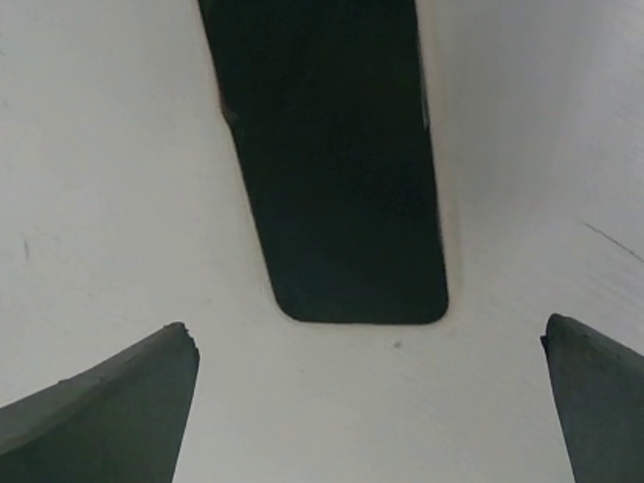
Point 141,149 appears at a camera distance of 0.243 metres.
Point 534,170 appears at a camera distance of 0.195 metres.
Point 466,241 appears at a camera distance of 0.214 metres.
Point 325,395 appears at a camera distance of 0.271 metres.
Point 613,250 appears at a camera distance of 0.198 metres.
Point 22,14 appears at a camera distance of 0.232 metres.
